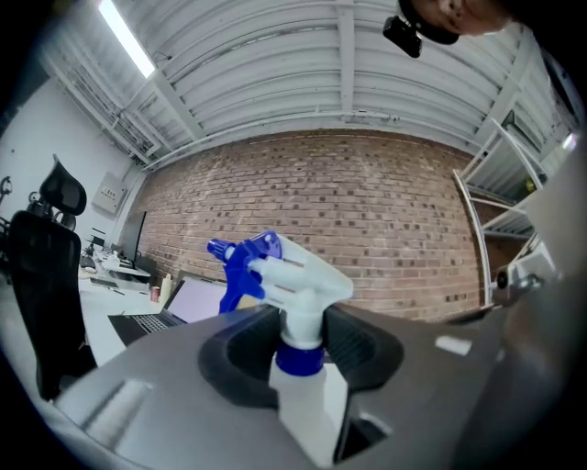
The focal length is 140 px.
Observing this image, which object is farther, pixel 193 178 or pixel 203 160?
pixel 203 160

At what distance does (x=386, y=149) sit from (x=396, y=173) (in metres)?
0.312

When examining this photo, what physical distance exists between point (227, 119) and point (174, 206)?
1289mm

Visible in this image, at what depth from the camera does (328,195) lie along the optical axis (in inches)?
35.18

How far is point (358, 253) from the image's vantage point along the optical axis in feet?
2.393

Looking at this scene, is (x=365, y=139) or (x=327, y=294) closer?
(x=327, y=294)

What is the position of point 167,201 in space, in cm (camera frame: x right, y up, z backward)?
(-148.2, 38.7, -125.2)

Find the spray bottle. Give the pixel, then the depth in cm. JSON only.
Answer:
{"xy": [296, 281], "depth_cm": 8.6}

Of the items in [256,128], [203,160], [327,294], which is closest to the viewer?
[327,294]

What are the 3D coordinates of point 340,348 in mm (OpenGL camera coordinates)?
(28, -70, -68)

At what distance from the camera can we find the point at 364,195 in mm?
853

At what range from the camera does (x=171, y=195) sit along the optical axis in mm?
1269

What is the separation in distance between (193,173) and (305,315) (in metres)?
1.885

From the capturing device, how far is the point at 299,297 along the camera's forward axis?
8.5 cm

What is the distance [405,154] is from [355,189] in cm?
69.5

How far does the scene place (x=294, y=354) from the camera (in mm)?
77

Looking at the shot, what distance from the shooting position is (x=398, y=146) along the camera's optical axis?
974mm

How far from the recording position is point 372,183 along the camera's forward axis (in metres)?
0.875
